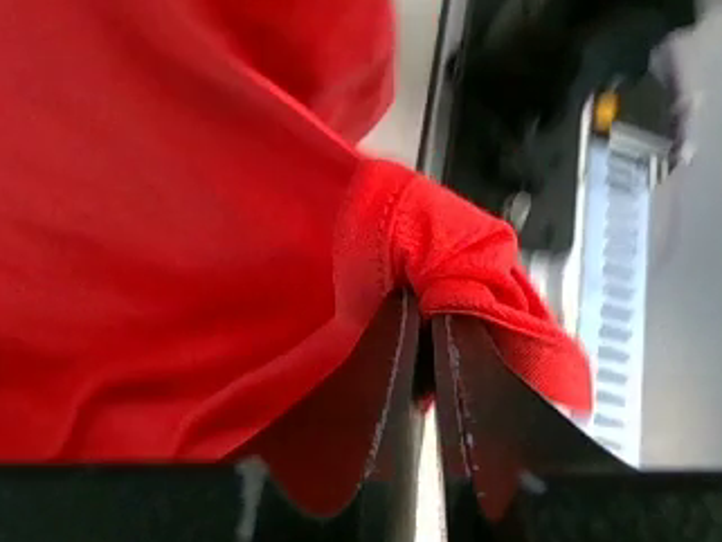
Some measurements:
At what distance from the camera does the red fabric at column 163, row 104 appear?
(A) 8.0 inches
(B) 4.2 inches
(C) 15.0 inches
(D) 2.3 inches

(A) 8.0 inches

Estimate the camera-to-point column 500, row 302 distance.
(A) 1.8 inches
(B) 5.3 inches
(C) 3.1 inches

(B) 5.3 inches

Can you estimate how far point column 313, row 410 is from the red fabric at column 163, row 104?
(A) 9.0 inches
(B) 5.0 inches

(B) 5.0 inches

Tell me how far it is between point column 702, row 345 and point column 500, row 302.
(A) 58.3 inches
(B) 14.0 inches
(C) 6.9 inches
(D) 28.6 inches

(B) 14.0 inches

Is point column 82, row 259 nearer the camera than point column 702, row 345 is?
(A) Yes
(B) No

(A) Yes

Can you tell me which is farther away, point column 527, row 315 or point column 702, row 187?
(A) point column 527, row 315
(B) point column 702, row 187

(B) point column 702, row 187

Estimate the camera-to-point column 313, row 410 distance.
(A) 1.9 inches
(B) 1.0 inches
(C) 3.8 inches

(C) 3.8 inches

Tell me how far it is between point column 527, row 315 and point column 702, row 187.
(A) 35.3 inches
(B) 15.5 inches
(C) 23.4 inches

(B) 15.5 inches

